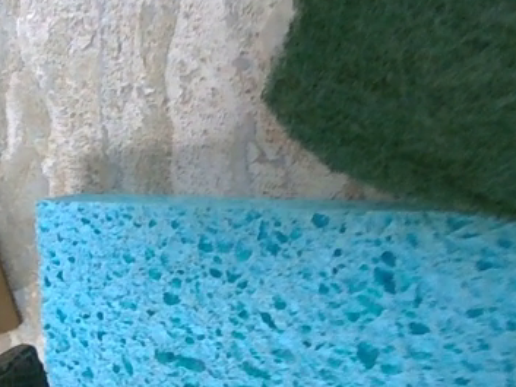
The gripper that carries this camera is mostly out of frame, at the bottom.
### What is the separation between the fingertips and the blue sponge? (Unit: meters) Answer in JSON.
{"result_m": 0.028}

